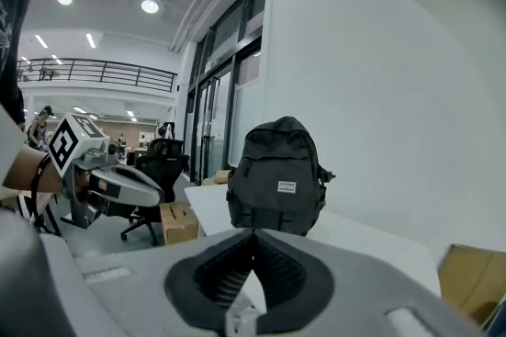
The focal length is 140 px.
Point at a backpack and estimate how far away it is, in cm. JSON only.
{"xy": [275, 187], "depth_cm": 39.2}
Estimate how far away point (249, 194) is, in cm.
40.1
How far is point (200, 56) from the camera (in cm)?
354.0
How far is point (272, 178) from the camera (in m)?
0.41
